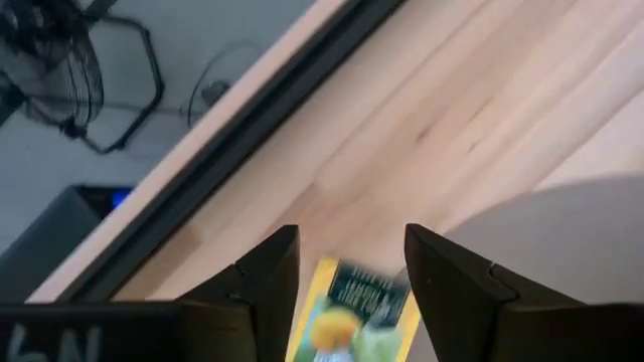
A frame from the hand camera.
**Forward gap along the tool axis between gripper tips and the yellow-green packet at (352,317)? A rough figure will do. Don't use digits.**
Five centimetres

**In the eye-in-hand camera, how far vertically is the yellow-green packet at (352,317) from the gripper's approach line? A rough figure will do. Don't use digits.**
Down eight centimetres

